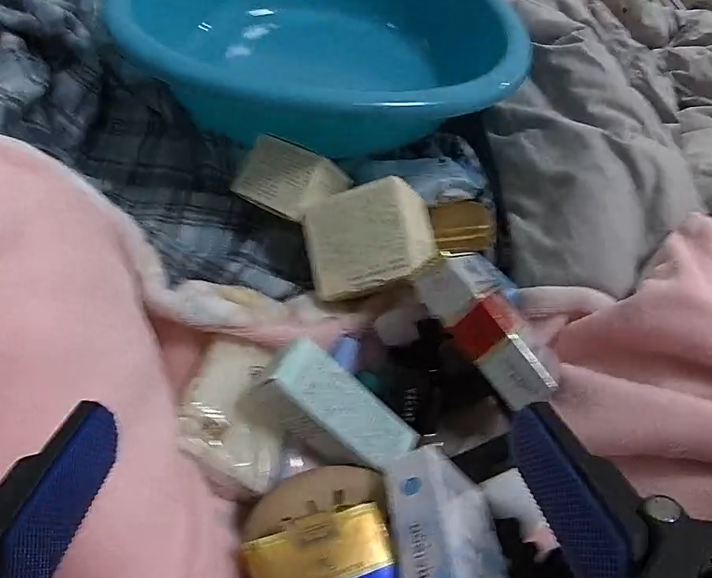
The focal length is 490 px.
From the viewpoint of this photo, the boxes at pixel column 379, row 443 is 21.7 centimetres away.
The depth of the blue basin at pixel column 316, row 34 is 44.5 centimetres.
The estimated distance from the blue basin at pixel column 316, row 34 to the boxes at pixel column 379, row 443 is 40.5 centimetres.
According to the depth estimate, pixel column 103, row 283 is 18.9 centimetres from the camera.
